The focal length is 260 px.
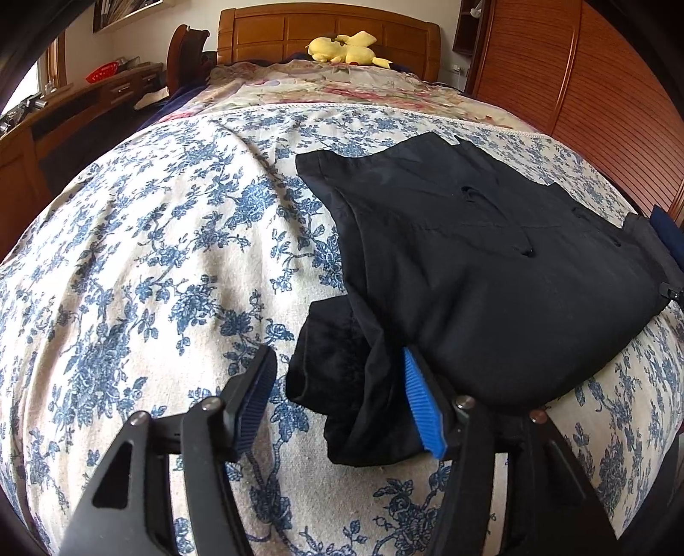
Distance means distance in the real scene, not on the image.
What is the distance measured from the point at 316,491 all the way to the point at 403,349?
7.6 cm

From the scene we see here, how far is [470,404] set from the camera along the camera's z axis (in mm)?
71

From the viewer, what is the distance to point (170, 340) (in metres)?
0.130

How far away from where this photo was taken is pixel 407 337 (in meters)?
0.121

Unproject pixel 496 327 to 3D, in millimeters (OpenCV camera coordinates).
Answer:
(82, 23, 119)

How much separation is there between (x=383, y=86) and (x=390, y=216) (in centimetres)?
119.7

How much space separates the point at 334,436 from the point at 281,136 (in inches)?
15.25

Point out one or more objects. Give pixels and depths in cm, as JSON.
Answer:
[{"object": "black trousers", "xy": [470, 256], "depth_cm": 15.0}, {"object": "blue-floral bedspread", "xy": [149, 256], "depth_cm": 17.3}]

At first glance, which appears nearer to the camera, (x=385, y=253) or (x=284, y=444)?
(x=284, y=444)

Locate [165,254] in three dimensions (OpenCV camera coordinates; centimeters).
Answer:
(-14.0, -2.4, 17.8)

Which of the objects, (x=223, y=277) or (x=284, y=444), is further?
(x=223, y=277)

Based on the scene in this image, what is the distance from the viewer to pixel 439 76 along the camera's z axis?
54.53 inches

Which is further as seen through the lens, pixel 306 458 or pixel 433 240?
pixel 433 240

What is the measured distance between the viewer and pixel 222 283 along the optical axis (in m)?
0.163

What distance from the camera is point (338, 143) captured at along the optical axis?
1.146 ft

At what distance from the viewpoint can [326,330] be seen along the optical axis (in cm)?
12.4

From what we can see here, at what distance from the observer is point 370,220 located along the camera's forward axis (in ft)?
0.523

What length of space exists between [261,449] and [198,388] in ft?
0.147
